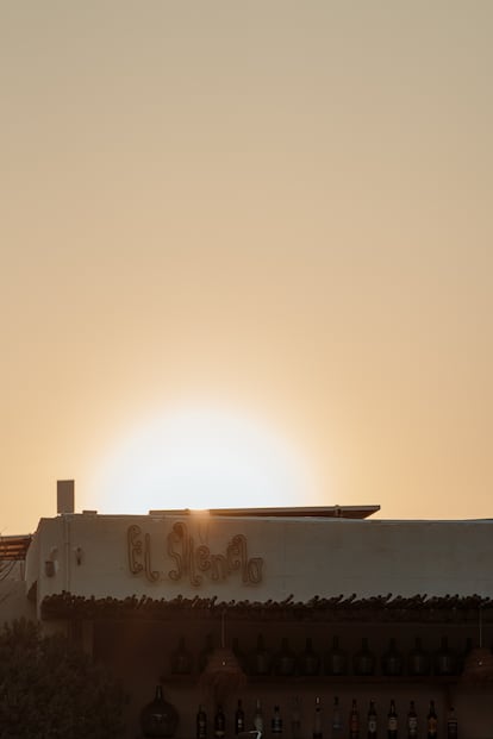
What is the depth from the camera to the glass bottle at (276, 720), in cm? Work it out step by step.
Opposite edges: (276, 705), (276, 738)
Actual size across the line of sight ≈ 42.2 cm
Size in pixels = 738 - 705 = 33 px
Focal length ≈ 1650 px
Distance from the camera = focal length · actual size / size in pixels = 1650 · 42.2 / 33 = 2110.0 cm
